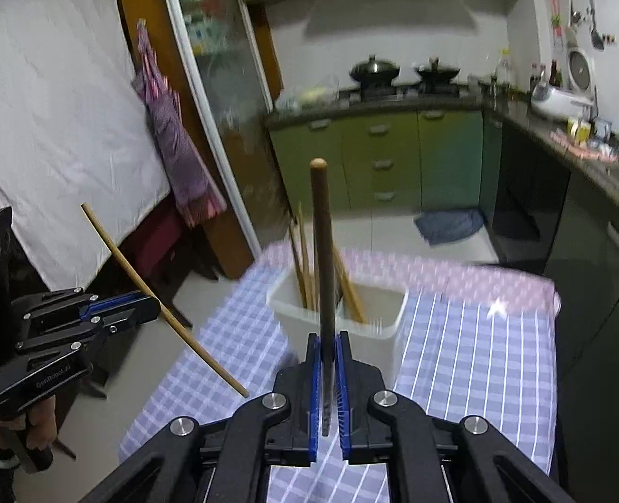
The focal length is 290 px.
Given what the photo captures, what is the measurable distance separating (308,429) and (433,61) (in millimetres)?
1849

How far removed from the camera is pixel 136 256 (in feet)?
4.06

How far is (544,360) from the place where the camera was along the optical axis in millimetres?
301

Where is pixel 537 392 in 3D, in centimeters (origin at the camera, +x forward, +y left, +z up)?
(27.1, -30.9, -18.5)

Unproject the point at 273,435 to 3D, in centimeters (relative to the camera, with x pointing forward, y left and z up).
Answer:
(6.6, 1.0, -4.9)

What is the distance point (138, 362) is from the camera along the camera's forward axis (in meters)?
1.41

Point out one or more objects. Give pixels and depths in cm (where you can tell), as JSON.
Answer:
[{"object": "dark chopstick", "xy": [323, 254]}, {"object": "blue rag", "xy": [449, 226], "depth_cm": 172.6}]

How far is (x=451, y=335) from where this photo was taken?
1.279 ft

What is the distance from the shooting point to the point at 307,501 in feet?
0.82

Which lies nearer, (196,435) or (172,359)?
(196,435)

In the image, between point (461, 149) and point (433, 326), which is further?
point (461, 149)

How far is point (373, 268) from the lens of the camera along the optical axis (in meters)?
0.55

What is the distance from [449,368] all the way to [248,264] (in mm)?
1427

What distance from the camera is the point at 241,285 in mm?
599

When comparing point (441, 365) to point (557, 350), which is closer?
point (441, 365)

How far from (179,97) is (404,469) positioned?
4.565 ft

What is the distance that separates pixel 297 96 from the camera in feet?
5.69

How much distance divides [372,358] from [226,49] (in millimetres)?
1607
